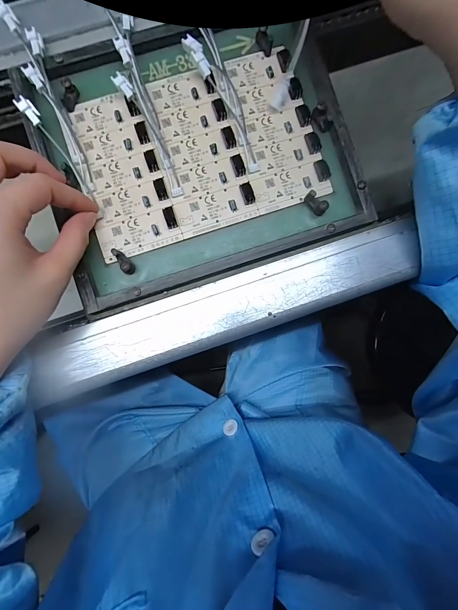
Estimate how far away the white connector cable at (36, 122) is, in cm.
22.4
